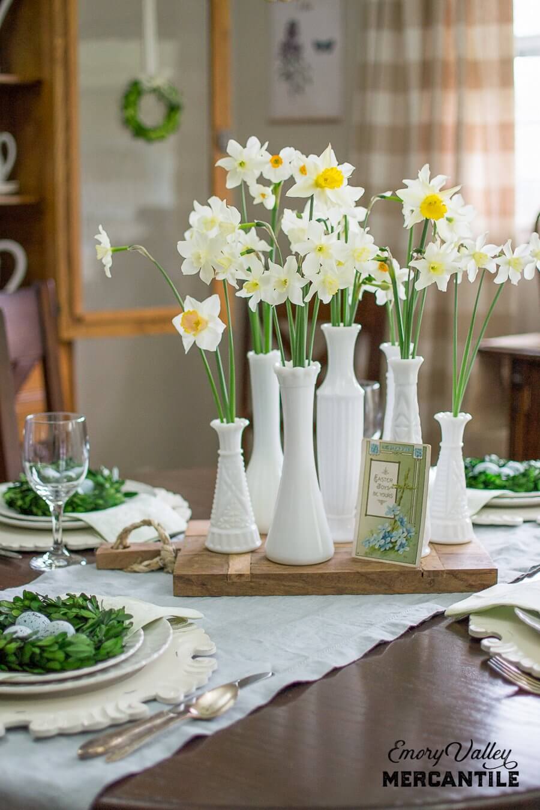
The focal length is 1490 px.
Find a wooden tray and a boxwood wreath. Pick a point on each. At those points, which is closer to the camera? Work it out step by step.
Wooden tray: pixel (326, 574), depth ~ 167.6 cm
Boxwood wreath: pixel (162, 96), depth ~ 375.0 cm
Comparison: 167.6 < 375.0
Closer to the camera: wooden tray
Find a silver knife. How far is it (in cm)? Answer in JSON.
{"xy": [151, 724], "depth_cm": 135.5}
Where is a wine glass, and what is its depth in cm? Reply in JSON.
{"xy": [55, 473], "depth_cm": 175.5}
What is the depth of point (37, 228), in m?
3.656
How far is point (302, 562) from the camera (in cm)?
169.2
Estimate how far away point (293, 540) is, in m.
1.693
